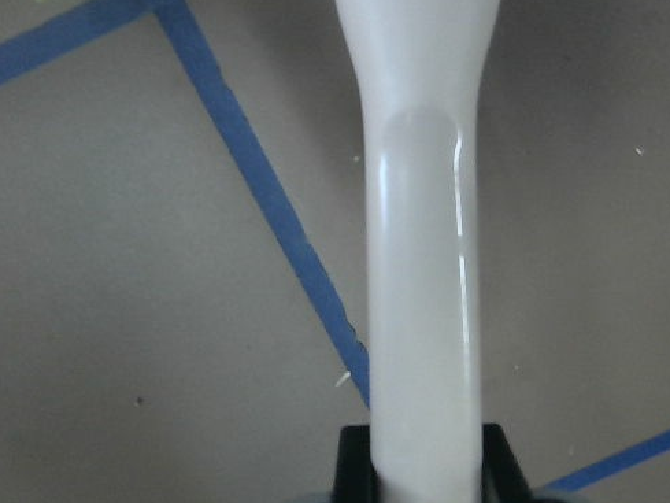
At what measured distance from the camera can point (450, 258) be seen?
0.130 metres

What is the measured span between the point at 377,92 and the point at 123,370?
155 mm

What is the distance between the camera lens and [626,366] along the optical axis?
0.815ft

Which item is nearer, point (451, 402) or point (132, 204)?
point (451, 402)

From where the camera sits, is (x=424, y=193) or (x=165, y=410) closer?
(x=424, y=193)

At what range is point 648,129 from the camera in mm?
213

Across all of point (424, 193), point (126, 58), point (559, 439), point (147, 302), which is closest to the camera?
point (424, 193)

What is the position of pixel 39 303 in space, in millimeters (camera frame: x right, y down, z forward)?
(-101, 18, 224)

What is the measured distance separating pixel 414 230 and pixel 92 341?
0.487 ft

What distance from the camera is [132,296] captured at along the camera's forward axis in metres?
0.225

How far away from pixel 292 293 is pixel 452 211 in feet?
0.359

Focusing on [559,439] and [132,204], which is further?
[559,439]

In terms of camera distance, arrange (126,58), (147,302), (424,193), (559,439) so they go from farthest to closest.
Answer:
1. (559,439)
2. (147,302)
3. (126,58)
4. (424,193)

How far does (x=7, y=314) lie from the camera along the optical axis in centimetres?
22.5

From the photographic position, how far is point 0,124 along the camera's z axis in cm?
20.2

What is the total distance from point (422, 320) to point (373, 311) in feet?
0.037

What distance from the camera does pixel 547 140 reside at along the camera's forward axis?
0.213 meters

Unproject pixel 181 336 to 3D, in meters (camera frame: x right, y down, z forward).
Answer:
(-0.055, 0.030, 0.232)

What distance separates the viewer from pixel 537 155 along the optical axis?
21.5 centimetres

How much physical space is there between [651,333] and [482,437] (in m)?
0.134

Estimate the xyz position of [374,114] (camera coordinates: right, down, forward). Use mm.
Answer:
(8, -28, 131)

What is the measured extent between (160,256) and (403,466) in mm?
123

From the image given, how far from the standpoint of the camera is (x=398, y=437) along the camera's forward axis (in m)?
0.132
